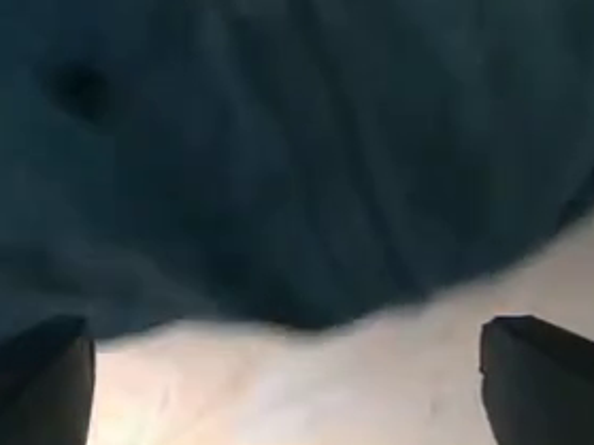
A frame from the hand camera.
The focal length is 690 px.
Question: how far away is point (331, 158) from the dark hat @ (282, 60)
(in metres)
Answer: 0.020 metres

Question: Check if point (380, 420) is closer to camera than point (331, 158).
Answer: No

Question: i need the depth for the dark hat @ (282, 60)
(in metres)
Answer: 0.123 metres

